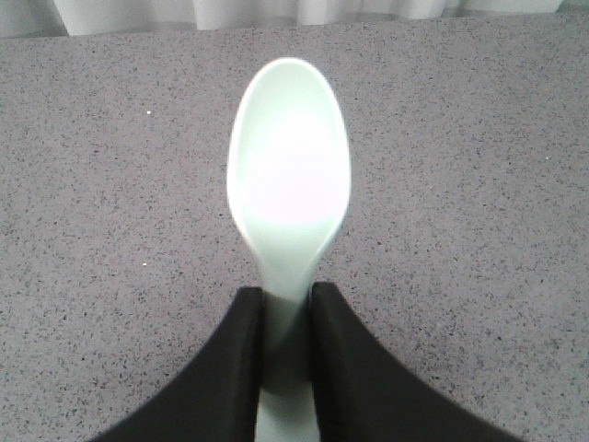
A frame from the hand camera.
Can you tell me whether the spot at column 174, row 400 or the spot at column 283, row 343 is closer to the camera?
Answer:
The spot at column 174, row 400.
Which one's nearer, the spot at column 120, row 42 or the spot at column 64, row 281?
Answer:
The spot at column 64, row 281.
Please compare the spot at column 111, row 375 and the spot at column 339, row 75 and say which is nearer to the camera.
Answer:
The spot at column 111, row 375.
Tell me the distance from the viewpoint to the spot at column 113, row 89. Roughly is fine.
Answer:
19 inches.
